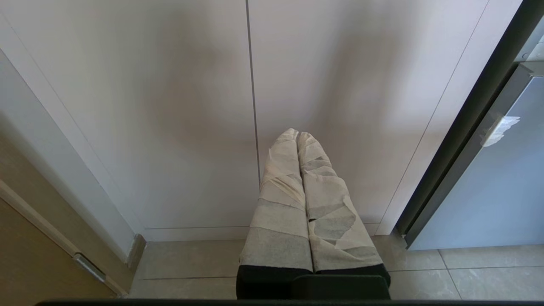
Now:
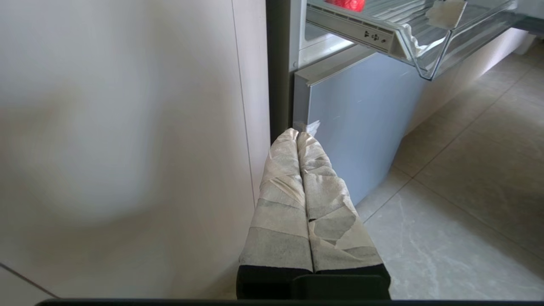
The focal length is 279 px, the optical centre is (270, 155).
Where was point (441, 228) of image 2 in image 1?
[532, 265]
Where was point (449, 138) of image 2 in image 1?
out of view
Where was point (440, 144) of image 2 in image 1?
out of view
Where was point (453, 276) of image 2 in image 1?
out of view
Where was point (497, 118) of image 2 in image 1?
out of view
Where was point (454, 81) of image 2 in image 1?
out of view
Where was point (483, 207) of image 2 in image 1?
out of view
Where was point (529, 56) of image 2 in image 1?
out of view
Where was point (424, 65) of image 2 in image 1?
out of view
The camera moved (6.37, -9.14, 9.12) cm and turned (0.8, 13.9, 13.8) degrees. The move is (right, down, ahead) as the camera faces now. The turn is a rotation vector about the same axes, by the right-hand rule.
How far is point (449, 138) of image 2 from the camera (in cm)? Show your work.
Same point in image 1: out of view, so can't triangulate
Depth by eye ≈ 152.8 cm
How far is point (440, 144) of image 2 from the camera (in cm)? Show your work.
Same point in image 1: out of view, so can't triangulate
Depth by eye ≈ 149.7 cm
